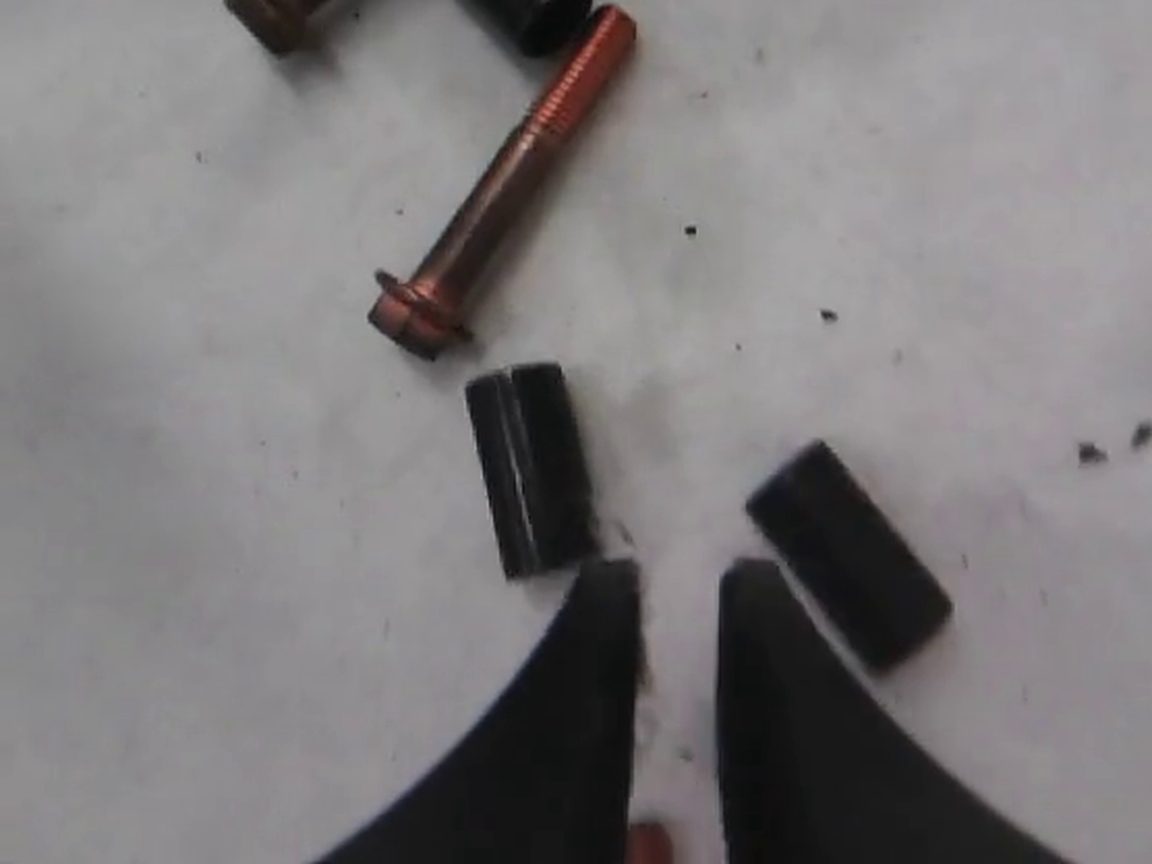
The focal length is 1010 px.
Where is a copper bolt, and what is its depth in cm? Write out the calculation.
Pixel: (417, 313)
Endpoints: (393, 338), (628, 57)
Span in pixels = √((628 − 393)² + (338 − 57)²) = 366 px
Real span ≈ 6.6 cm
Depth = focal length × real span ÷ span in pixels = 1010 × 6.6 ÷ 366 = 18.2 cm
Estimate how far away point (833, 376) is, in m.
0.180
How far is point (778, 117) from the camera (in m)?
0.183
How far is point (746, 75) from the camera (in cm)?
18.4
